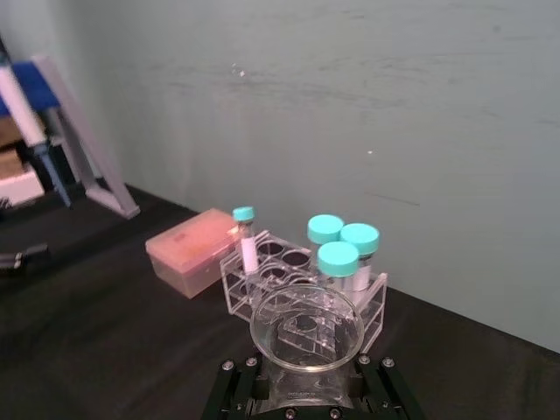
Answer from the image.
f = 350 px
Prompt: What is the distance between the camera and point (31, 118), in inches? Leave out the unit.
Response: 19

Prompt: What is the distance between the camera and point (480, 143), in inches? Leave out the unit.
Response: 21

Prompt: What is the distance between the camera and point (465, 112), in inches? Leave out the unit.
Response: 21

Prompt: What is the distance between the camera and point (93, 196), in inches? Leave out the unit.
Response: 27

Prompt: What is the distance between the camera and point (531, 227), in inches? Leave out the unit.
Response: 22

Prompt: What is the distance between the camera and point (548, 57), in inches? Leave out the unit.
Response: 18

